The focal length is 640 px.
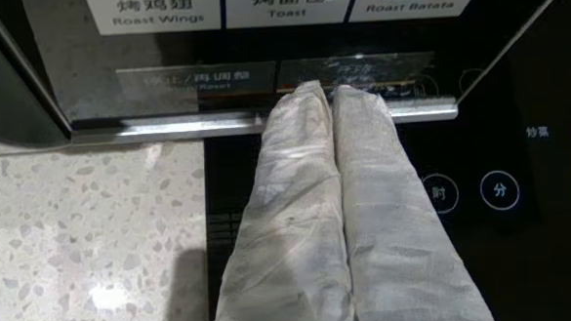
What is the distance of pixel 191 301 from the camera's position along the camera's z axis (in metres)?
0.180

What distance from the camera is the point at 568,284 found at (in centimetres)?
17.9

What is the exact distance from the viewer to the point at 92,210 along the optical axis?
185 mm

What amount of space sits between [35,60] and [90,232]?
7.5cm

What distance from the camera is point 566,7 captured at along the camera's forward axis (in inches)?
8.08

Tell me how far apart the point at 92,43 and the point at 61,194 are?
0.270ft

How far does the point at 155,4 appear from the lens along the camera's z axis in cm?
10.6

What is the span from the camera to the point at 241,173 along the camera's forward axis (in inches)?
7.45

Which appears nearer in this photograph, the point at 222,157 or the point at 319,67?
the point at 319,67

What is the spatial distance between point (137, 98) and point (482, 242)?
10.2 centimetres

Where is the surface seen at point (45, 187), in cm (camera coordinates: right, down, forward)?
(-7.0, 0.8, 18.7)

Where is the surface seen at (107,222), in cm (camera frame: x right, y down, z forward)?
(-5.1, 1.8, 18.4)

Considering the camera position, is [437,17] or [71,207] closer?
[437,17]

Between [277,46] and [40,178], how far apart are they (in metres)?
0.098

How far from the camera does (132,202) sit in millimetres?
187

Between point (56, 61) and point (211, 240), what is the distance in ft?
0.249

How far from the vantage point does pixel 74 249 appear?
181mm

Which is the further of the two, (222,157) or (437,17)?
(222,157)

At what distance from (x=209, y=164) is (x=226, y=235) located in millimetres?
22

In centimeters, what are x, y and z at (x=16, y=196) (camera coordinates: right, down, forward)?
(-7.8, 1.0, 18.5)

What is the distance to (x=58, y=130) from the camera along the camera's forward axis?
0.149 metres
